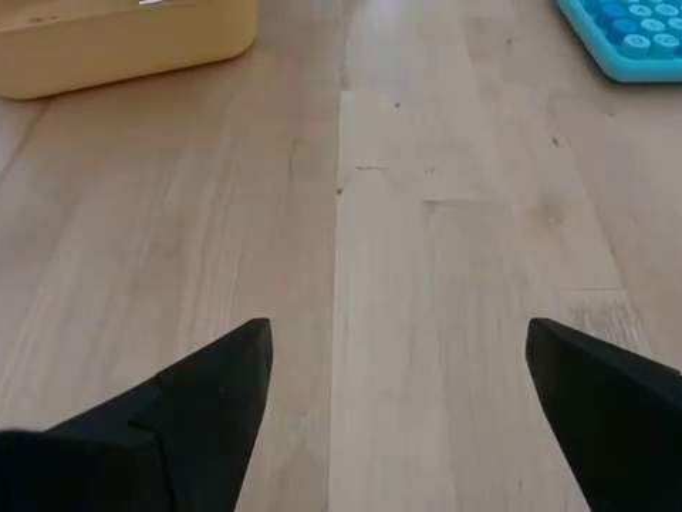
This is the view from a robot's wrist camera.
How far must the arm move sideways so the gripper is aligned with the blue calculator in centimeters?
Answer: right 18.2 cm
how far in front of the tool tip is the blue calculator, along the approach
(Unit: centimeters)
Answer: roughly 23.1 cm
